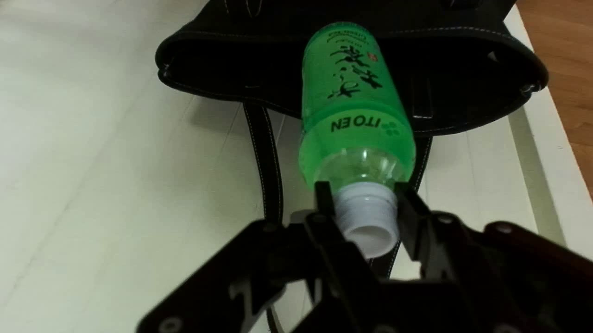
### Depth of the bottle at 354,83 from the viewer?
a) 63 millimetres
b) 131 millimetres
c) 91 millimetres
d) 190 millimetres
d

### How far would I have to move to get from the bag at 287,19 to point 204,231 in a straight line?
a) 76 millimetres
b) 152 millimetres
c) 303 millimetres
d) 38 millimetres
c

### depth from camera for the bag at 287,19
a) 95 millimetres
b) 778 millimetres
c) 386 millimetres
d) 191 millimetres
c

### camera distance: point 204,231 less than point 175,130?
a) Yes
b) No
a

